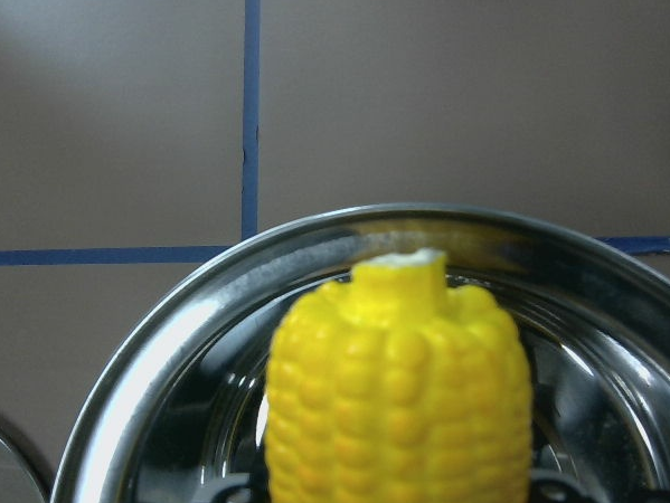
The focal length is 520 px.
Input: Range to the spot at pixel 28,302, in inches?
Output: ~13.4 in.
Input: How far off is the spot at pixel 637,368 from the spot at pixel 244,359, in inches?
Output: ~5.5 in.
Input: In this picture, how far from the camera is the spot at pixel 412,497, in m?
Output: ~0.109 m.
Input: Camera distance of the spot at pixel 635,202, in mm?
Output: ~266 mm.
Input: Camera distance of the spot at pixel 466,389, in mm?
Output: ~109 mm.
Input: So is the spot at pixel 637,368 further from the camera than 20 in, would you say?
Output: No.
